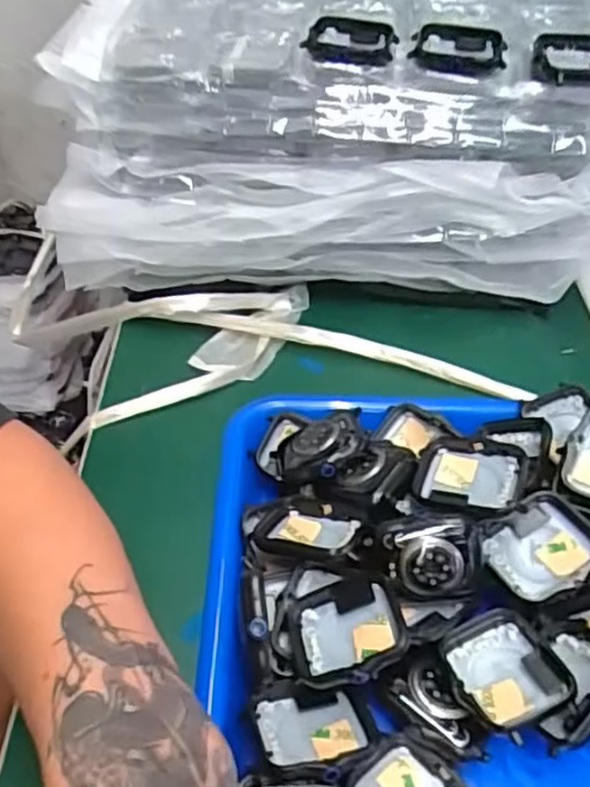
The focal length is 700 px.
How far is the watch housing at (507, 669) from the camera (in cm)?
26.5
